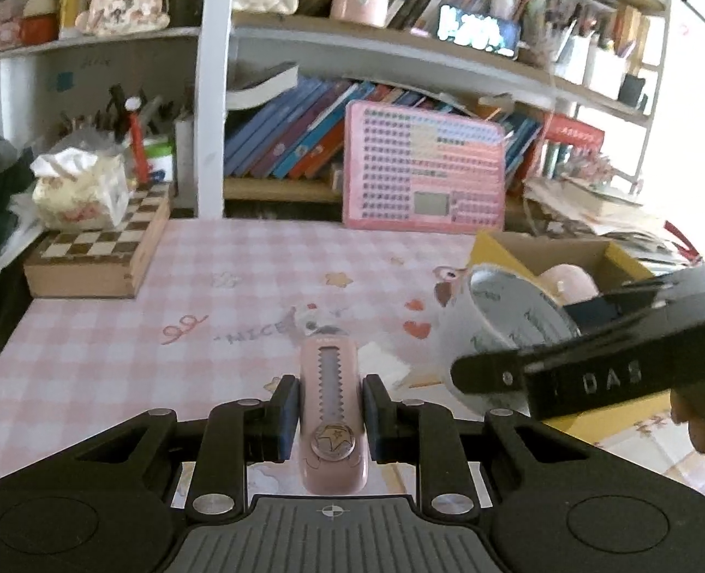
As far as I can tell, pixel (637, 372) is 10.2 centimetres from the camera.
The range from the camera to pixel (399, 95) is 67.8 centimetres.
The distance separating pixel (637, 372) and pixel (473, 181) is roughly 66.4 centimetres.
The depth of pixel (473, 181) is 71.4 centimetres.
Pixel (346, 192) is at a depth of 65.2 centimetres.
